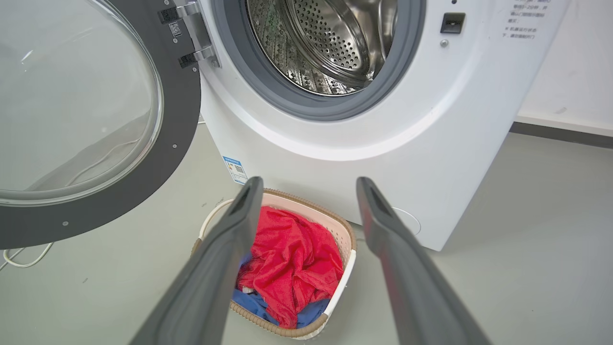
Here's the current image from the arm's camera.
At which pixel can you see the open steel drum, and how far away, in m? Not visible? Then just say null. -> x=335, y=43, 0.705 metres
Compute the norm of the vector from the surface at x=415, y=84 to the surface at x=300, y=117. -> Around 0.220 metres
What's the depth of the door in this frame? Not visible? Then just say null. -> Around 0.464 metres
